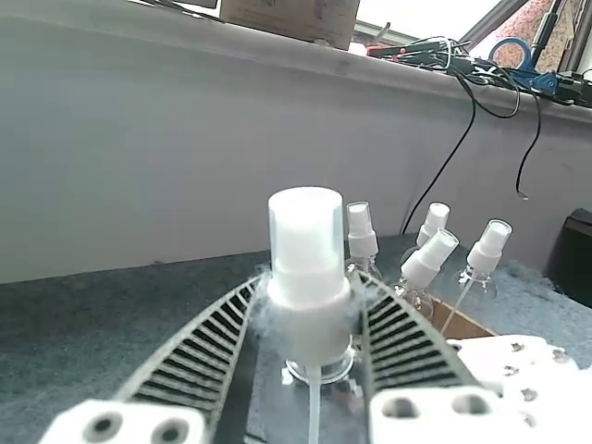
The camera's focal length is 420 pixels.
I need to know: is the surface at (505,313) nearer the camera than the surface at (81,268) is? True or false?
False.
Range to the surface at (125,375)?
0.322 m.
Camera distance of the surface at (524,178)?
0.940 m.
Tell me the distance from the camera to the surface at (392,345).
0.093 m.
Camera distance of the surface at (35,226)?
0.404 m.
